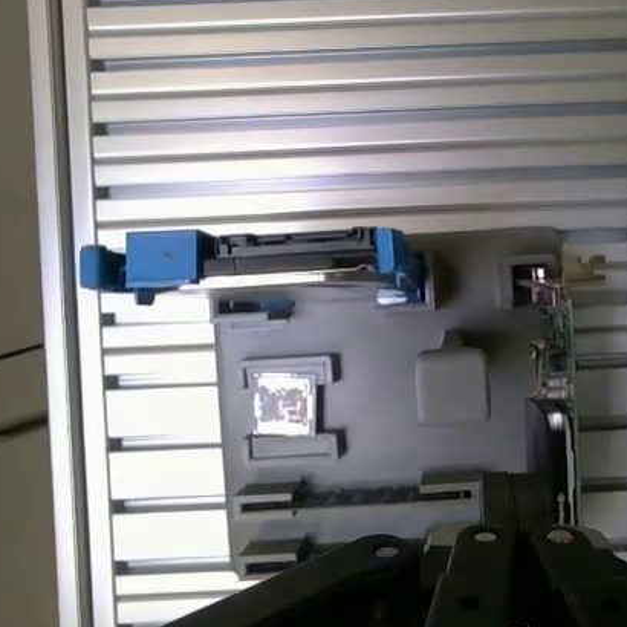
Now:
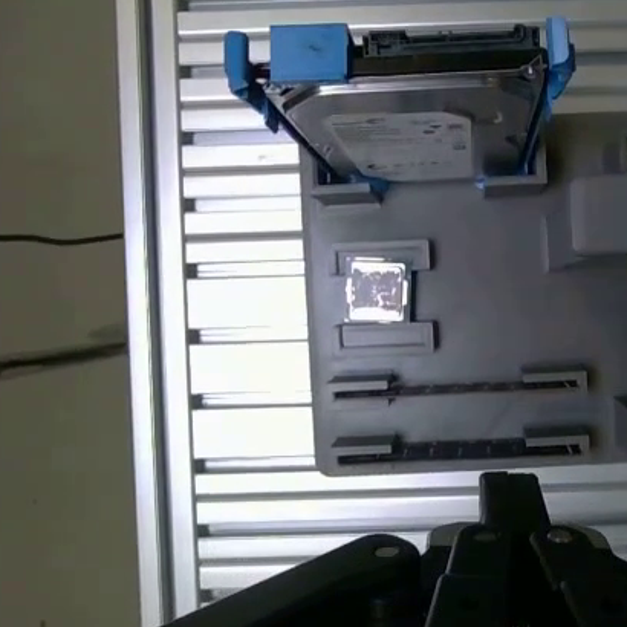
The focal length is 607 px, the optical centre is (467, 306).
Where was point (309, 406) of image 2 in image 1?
[224, 508]
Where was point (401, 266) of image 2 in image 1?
[306, 382]
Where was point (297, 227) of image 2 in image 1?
[210, 339]
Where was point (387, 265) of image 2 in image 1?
[292, 381]
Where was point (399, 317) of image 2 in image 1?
[305, 430]
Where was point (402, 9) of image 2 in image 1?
[307, 132]
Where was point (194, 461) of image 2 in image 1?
[115, 562]
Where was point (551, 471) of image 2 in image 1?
hidden
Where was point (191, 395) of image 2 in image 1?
[112, 500]
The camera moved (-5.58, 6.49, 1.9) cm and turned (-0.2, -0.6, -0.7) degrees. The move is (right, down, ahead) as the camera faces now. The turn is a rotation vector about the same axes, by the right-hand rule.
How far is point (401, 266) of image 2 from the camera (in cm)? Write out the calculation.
Match in image 1: (306, 382)
Lens distortion: small
Without the rotation = (306, 382) rotated by (0.2, 0.6, 0.7) degrees = (312, 378)
Disparity in y = 378 - 266 = 112 px
Pixels from centre = 378 - 306 = 72 px
Depth = (focal length * move down - pixels from centre * move ahead) / disparity = (607 * 6.49 - 72 * 1.9) / 112 = (3939.43 - 136.8) / 112 = 3802.63 / 112 = 34.0 cm
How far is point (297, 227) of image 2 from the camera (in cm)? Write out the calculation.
Match in image 1: (210, 339)
Lens distortion: small
Without the rotation = (210, 339) rotated by (0.2, 0.6, 0.7) degrees = (217, 334)
Disparity in y = 334 - 227 = 107 px
Pixels from centre = 334 - 306 = 28 px
Depth = (focal length * move down - pixels from centre * move ahead) / disparity = (607 * 6.49 - 28 * 1.9) / 107 = (3939.43 - 53.2) / 107 = 3886.23 / 107 = 36.3 cm
